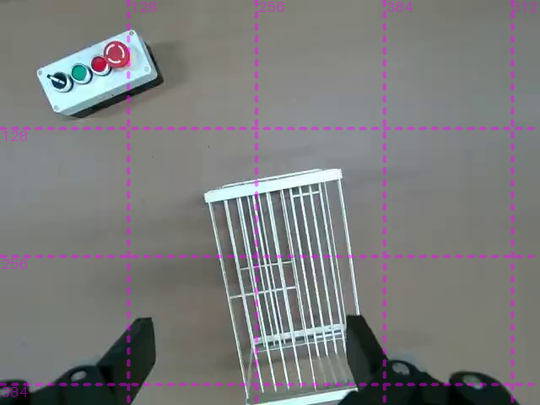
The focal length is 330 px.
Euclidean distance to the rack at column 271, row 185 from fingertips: 277 millimetres.
